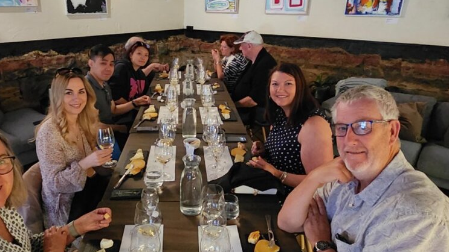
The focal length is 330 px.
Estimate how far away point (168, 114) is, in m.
2.842
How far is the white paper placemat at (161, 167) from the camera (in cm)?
191.4
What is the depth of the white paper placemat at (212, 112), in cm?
292.8
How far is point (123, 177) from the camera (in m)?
1.767
